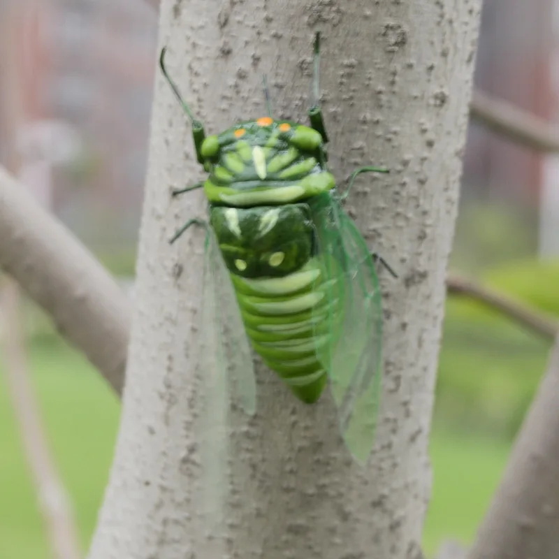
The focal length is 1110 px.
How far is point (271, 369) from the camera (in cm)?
19.8
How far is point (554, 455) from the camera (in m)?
0.214
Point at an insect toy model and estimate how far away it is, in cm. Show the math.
Location: (286, 267)
Endpoints: (163, 51), (359, 460)
Span in the image = √((359 − 163)² + (460 − 51)²) = 454 px
True span ≈ 8.3 cm
Distance from the camera = focal length × true span ÷ span in the image = 1110 × 8.3 ÷ 454 = 20.3 cm
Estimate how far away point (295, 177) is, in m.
0.201
